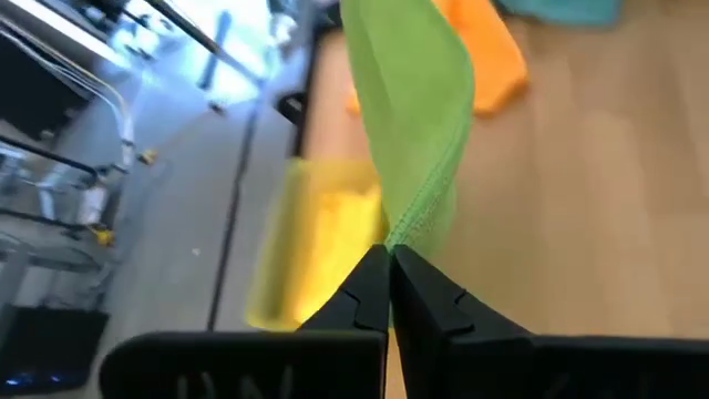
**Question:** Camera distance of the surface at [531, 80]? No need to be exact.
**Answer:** 47 centimetres

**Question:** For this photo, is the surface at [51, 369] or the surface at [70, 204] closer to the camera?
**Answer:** the surface at [51, 369]

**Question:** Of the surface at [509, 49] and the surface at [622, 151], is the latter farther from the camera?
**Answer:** no

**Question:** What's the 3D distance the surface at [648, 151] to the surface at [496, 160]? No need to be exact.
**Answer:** 15 centimetres

